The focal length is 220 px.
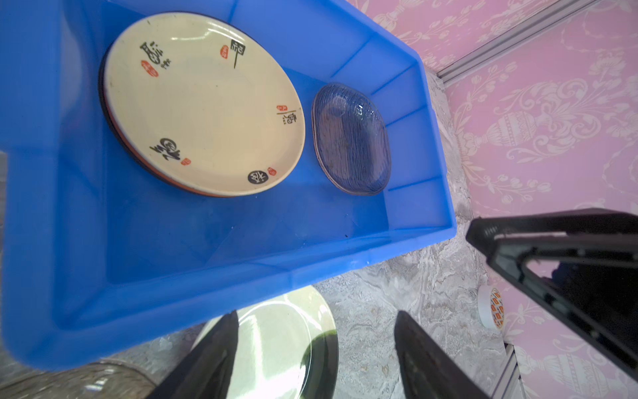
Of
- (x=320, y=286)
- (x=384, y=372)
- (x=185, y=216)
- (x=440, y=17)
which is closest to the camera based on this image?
(x=185, y=216)

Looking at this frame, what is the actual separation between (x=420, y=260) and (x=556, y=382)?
20.58 inches

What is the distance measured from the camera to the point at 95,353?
0.084 m

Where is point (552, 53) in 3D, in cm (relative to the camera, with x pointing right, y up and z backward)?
(54.4, 30.7, -51.6)

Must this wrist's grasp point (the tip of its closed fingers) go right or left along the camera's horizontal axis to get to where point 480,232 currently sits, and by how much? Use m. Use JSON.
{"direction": "right", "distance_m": 0.103}

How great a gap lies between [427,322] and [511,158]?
1.567 ft

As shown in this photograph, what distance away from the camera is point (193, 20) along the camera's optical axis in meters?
0.189

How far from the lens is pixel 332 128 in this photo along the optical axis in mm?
298

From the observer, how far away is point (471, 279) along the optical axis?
51.9 centimetres

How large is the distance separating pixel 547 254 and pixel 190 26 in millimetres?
283

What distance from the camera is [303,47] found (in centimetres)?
26.1

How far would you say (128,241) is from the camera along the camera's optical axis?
0.164 meters

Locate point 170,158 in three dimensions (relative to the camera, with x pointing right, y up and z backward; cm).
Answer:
(-10.6, 2.6, -16.2)

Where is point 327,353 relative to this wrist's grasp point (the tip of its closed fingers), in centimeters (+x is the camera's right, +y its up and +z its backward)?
(1.2, -10.7, -14.5)

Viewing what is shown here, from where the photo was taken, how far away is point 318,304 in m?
0.244

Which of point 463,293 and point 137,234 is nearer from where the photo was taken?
point 137,234

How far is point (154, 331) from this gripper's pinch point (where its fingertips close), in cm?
6.8

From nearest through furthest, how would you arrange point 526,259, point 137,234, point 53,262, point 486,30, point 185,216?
point 53,262 → point 526,259 → point 137,234 → point 185,216 → point 486,30

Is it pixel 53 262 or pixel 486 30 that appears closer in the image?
pixel 53 262

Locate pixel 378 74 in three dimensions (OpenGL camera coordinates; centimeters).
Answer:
(9.1, 16.8, -33.2)

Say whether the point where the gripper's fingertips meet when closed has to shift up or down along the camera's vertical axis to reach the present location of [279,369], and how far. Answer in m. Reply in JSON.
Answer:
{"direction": "down", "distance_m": 0.106}

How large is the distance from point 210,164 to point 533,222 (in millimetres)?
226

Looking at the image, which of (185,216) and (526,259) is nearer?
(526,259)

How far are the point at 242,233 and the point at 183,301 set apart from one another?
4.50 inches

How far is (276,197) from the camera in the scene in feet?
0.807

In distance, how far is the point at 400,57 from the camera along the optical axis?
0.305 metres

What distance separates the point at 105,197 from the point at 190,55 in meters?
0.126
